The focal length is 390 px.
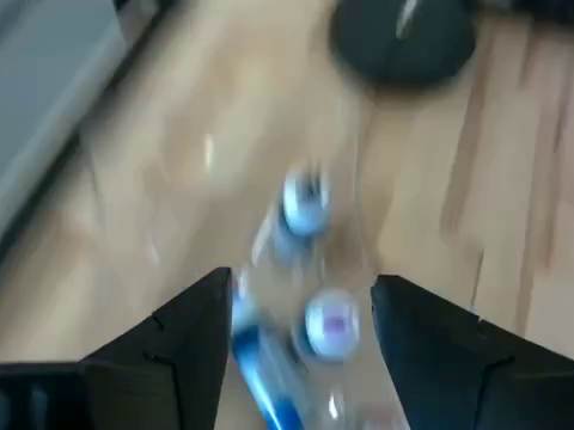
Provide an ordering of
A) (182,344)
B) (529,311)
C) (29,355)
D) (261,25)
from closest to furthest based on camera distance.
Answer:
(182,344), (29,355), (529,311), (261,25)

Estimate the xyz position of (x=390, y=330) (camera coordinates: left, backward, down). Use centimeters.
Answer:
(-2.4, -9.3, 2.7)

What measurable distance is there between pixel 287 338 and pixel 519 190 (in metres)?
0.231

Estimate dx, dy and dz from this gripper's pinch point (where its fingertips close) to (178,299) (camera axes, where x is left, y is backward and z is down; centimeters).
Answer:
(2.9, 2.8, -0.2)

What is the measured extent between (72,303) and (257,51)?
0.879 feet

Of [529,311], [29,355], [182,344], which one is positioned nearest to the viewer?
[182,344]

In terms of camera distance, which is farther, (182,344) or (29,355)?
(29,355)

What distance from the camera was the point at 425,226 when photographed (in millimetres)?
317

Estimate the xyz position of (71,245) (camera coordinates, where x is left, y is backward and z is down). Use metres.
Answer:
(0.166, -0.288, 0.023)

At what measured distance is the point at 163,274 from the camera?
11.37 inches

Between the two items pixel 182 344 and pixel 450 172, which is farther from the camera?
pixel 450 172

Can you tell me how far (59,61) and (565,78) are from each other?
0.465 metres

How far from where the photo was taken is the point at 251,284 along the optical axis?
11.45 inches

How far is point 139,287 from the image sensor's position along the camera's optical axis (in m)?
0.284

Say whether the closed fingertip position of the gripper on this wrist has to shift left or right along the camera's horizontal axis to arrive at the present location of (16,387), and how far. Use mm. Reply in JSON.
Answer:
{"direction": "left", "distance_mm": 30}

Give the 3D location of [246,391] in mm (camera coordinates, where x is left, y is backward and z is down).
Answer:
(28, -267, 123)

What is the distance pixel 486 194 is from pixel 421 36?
0.151 m

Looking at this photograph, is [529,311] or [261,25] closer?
[529,311]

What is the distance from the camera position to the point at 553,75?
1.218 ft

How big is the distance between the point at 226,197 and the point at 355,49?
0.608ft

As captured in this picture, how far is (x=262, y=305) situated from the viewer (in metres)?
0.286

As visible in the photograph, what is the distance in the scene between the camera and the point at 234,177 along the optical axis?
320 millimetres

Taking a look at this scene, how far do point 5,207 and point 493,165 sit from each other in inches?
15.54

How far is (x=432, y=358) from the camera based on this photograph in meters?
0.075

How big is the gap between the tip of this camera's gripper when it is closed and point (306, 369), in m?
0.188

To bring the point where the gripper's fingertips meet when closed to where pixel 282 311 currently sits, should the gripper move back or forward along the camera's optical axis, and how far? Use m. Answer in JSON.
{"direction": "forward", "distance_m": 0.176}

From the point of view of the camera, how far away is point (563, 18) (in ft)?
1.287
